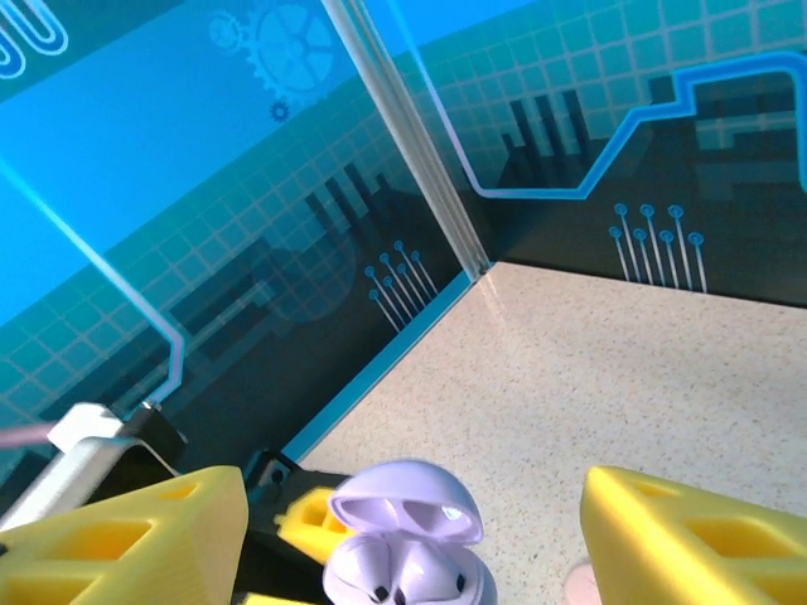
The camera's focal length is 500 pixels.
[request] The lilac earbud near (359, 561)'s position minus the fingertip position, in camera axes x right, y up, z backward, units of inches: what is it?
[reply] (-0.5, -1.3, -1.6)
